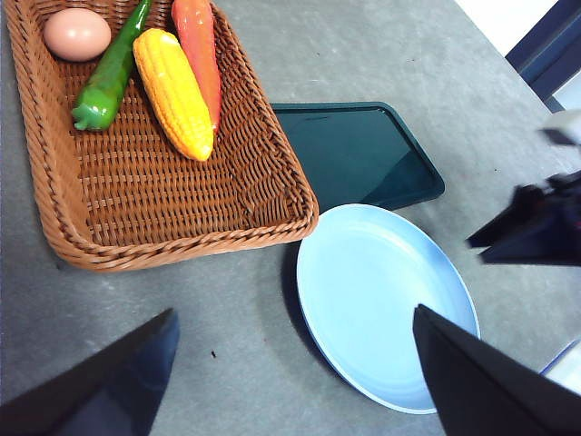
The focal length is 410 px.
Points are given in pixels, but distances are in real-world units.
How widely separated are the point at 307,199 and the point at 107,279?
16.4 cm

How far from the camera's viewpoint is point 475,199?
0.586 m

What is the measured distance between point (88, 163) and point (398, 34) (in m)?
0.642

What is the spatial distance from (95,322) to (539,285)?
0.523 meters

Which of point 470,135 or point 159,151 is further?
point 470,135

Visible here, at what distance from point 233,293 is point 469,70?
0.739m

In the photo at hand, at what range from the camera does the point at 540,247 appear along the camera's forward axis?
14.08 inches

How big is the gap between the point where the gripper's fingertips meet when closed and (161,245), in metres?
0.165

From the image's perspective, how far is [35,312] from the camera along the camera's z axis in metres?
0.270

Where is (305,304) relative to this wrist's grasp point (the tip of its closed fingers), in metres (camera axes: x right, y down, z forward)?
(0.006, 0.042, 0.218)

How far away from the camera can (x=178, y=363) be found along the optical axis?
29.3cm

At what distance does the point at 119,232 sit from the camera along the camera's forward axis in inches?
12.31

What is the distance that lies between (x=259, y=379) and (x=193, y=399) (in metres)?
0.050

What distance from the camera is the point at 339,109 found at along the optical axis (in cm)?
54.8

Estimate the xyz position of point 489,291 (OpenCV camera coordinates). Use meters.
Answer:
(0.228, 0.086, 0.491)

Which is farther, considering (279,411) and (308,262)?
(308,262)

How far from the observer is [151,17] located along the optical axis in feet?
1.374

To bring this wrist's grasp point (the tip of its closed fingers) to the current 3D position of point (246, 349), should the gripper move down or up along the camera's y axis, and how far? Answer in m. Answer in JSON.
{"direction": "down", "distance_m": 0.072}

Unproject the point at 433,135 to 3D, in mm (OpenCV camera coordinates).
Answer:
(208, -127, 632)

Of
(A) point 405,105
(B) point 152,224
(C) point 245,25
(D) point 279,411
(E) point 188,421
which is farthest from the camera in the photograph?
(A) point 405,105

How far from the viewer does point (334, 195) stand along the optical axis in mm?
453

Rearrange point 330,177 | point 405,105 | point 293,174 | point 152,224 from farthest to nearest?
point 405,105
point 330,177
point 293,174
point 152,224

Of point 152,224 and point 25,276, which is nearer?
point 25,276

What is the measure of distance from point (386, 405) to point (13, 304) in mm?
274

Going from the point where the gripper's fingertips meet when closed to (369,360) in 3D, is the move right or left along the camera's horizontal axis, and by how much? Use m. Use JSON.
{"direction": "right", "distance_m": 0.061}

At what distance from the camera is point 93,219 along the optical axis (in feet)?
1.012

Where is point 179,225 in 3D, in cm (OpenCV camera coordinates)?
(-9.7, 0.6, 33.9)
